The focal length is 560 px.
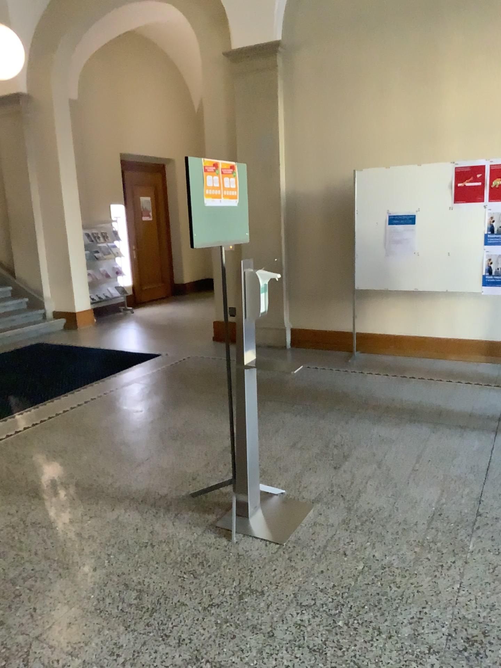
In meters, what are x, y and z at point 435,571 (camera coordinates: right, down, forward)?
(0.81, 1.06, 2.41)

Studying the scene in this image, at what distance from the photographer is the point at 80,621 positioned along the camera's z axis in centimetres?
219

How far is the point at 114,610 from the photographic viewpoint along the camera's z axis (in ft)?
7.34

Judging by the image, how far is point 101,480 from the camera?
3359 mm

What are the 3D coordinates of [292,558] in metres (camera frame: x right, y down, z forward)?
(0.19, 1.05, 2.53)

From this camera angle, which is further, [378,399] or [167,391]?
[167,391]

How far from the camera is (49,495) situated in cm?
319

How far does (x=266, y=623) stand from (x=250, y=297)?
4.52 feet

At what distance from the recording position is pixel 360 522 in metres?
2.80

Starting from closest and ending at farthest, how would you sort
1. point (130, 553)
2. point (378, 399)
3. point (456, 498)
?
point (130, 553) → point (456, 498) → point (378, 399)

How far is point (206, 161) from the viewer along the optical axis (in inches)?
105

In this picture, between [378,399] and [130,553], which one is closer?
[130,553]

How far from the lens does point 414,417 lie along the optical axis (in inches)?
164

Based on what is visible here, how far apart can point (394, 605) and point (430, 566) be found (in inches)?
12.9

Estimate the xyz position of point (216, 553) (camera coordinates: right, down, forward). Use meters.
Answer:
(-0.15, 1.05, 2.59)

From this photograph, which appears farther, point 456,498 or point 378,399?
point 378,399

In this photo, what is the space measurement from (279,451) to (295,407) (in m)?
0.84

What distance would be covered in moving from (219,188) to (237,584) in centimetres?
180

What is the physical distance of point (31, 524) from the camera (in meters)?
2.89

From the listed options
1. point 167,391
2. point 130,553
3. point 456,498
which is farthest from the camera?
point 167,391

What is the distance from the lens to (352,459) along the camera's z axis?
3.50 metres

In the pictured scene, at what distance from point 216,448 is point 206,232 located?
1653mm

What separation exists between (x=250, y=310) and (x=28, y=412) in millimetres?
2721
